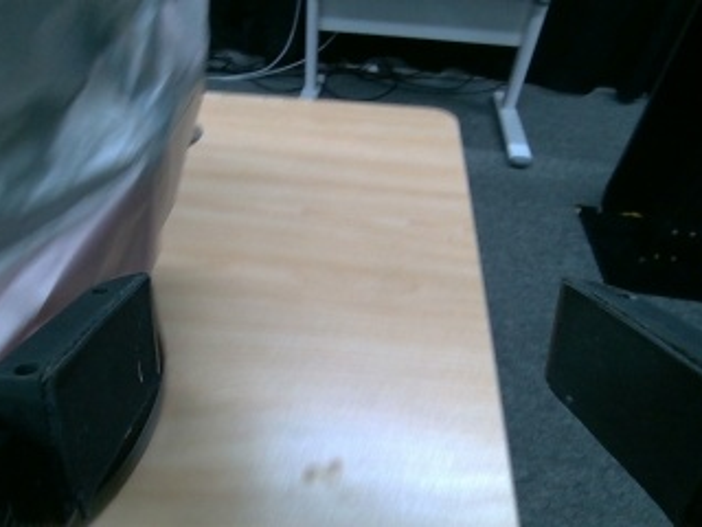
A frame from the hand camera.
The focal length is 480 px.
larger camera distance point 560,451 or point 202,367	Point 560,451
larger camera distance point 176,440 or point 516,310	Point 516,310
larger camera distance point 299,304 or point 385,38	Point 385,38
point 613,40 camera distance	71.5 inches
